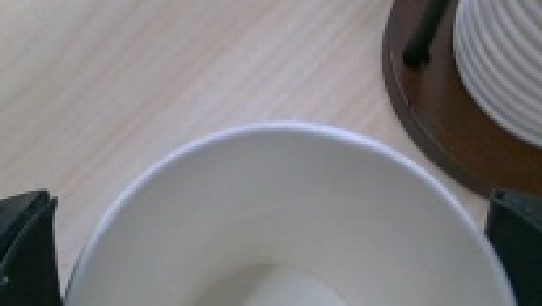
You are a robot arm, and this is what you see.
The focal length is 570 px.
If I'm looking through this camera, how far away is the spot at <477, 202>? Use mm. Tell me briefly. From the viewpoint of this photo, the spot at <477, 202> is 180 millimeters away.
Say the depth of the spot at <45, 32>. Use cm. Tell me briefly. The spot at <45, 32> has a depth from the camera of 19.7 centimeters.
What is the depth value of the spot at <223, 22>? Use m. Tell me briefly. The z-distance from the camera to the spot at <223, 22> is 0.201 meters.
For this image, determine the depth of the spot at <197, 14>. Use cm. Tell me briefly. From where the picture was taken, the spot at <197, 14> is about 20.2 centimeters away.
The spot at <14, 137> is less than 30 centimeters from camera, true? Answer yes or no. Yes.
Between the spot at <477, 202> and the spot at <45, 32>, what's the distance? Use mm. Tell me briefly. Between the spot at <477, 202> and the spot at <45, 32>, the distance is 155 millimeters.
